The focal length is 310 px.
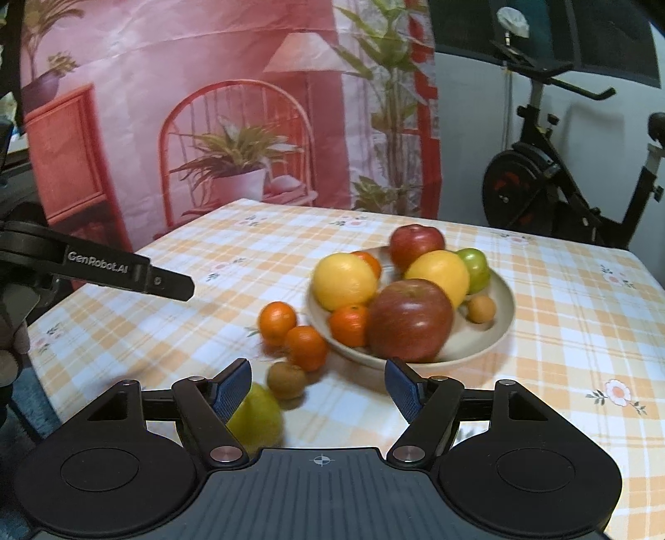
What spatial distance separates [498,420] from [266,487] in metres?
0.057

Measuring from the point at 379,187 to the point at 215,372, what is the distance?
0.844 meters

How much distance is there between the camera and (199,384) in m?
0.092

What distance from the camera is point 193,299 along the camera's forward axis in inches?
13.71

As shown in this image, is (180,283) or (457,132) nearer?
(180,283)

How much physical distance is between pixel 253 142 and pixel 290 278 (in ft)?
1.697

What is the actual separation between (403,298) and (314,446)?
0.113 metres

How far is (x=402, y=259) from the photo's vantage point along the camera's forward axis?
293 mm

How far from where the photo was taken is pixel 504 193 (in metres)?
1.181

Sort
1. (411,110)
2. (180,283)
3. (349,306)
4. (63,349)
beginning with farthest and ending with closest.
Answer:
(411,110)
(63,349)
(349,306)
(180,283)

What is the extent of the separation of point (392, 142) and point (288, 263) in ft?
2.302

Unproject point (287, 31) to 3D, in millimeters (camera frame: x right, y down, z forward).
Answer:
(-79, -669, 590)

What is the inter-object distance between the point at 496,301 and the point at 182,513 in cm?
29.4

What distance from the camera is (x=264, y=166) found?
75.4 cm

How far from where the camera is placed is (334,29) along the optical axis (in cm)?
62.9

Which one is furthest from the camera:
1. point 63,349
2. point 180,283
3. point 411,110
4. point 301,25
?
point 411,110

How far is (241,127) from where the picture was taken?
0.677m

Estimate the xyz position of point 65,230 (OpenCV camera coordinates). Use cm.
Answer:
(-63.0, -15.0, 56.7)

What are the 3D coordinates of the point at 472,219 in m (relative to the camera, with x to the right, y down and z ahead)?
(0.829, -0.386, 1.494)

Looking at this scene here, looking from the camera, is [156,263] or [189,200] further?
[189,200]

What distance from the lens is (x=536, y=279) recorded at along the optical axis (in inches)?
12.02

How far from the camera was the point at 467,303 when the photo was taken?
0.827ft

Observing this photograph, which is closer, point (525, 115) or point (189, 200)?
point (189, 200)
